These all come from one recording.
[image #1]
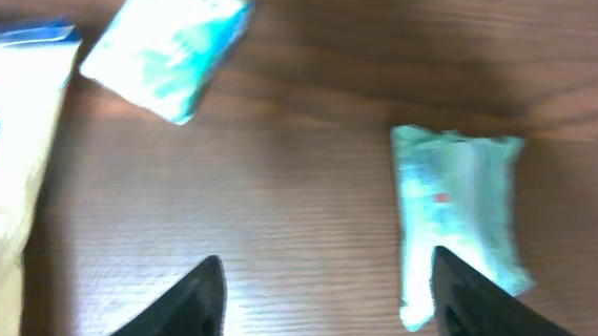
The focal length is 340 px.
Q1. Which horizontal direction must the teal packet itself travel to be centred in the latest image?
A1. right

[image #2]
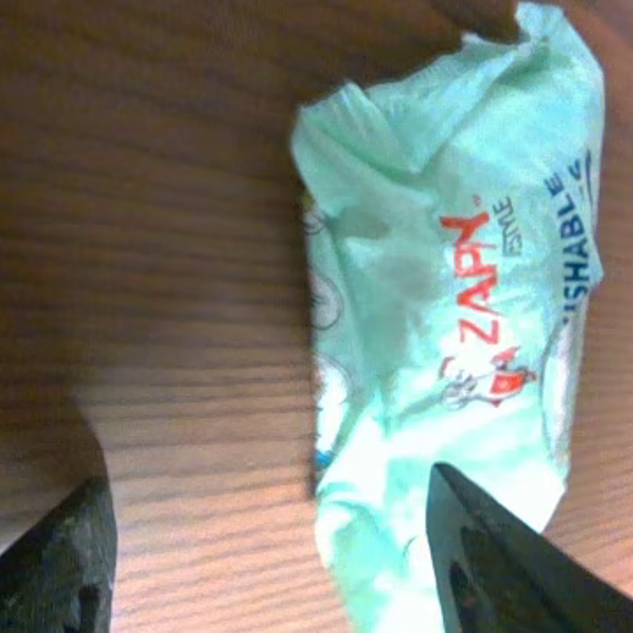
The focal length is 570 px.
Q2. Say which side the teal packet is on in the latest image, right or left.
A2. right

